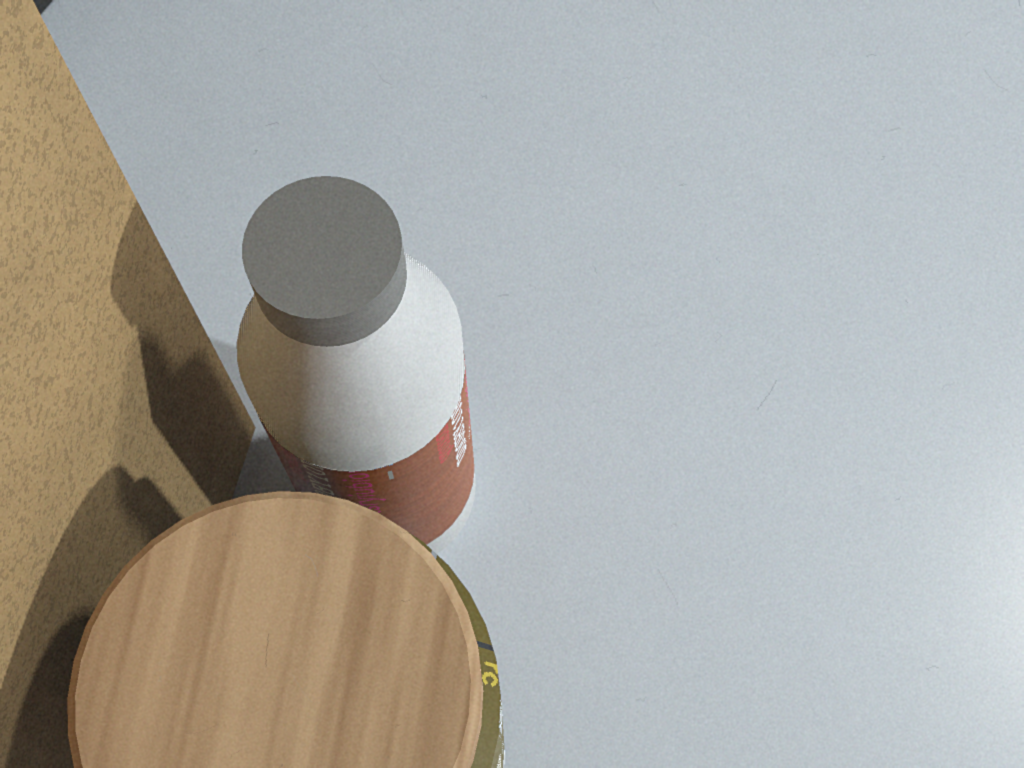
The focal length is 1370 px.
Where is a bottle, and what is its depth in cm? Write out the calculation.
Position in the image: (356, 358)
Edges: (240, 377), (464, 356)
Span in the image = sqrt((464 - 240)^2 + (377 - 356)^2) = 225 px
Physical span ≈ 4.8 cm
Distance from the camera = focal length * physical span / span in the image = 1370 * 4.8 / 225 = 29.2 cm
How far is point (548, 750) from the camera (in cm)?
36.8
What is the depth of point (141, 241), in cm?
28.3
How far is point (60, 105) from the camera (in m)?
0.234
